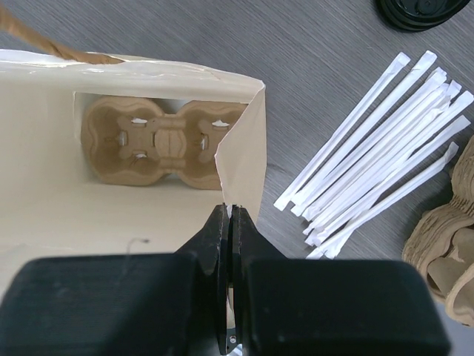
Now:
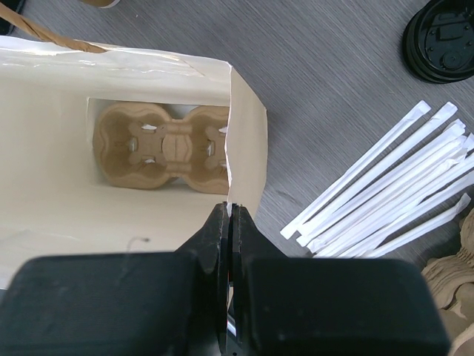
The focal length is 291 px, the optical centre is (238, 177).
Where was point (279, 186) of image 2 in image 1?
[267, 158]
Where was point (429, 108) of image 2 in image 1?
[408, 59]
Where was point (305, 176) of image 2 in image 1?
[292, 144]
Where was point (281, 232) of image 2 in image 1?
[275, 204]
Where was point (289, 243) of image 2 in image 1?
[283, 214]
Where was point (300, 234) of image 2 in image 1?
[294, 204]
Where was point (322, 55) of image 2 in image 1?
[295, 17]
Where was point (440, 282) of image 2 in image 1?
[436, 231]
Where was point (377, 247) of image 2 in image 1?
[371, 206]
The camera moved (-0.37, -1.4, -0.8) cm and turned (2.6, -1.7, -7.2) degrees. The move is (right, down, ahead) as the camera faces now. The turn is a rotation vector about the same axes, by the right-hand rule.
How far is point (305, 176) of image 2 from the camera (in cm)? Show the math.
In image 1: (292, 144)
Lens distortion: small
With the camera's turn undone = (292, 144) rotated by (-2.6, 1.7, 7.2) degrees = (304, 165)
Shift in y = 165 - 176 = -11 px
Pixels from centre = 165 - 177 = -12 px
Depth = (focal length * move down - pixels from centre * move ahead) / shift = (291 * (-1.4) - (-12) * (-0.8)) / (-11) = (-407.4 - 9.6) / (-11) = -417 / (-11) = 37.9 cm
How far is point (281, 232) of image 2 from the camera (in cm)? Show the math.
In image 1: (275, 204)
Lens distortion: small
With the camera's turn undone = (275, 204) rotated by (-2.6, 1.7, 7.2) degrees = (279, 223)
Shift in y = 223 - 232 = -9 px, too small to triangulate
Depth by eye: about 39.7 cm
